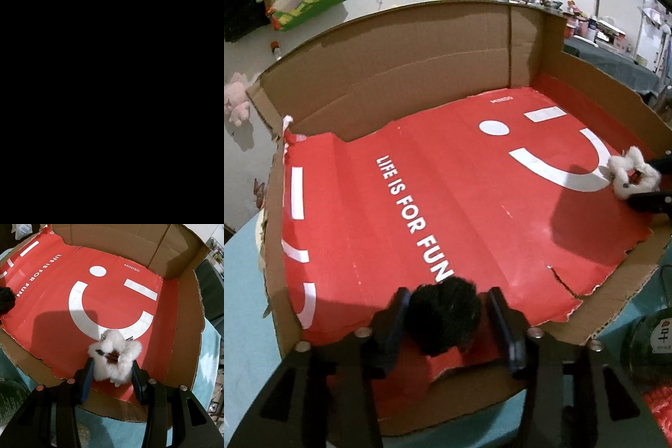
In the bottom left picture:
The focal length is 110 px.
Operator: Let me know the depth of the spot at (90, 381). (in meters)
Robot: 0.086 m
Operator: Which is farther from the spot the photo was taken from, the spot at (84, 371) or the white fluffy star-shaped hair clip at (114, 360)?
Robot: The white fluffy star-shaped hair clip at (114, 360)
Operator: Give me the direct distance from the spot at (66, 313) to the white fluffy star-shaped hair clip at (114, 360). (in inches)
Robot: 3.5 in
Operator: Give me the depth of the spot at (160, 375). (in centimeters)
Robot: 11.2 cm
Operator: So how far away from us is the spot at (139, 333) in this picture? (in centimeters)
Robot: 14.7 cm
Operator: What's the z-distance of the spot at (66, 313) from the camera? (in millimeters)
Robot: 135 mm
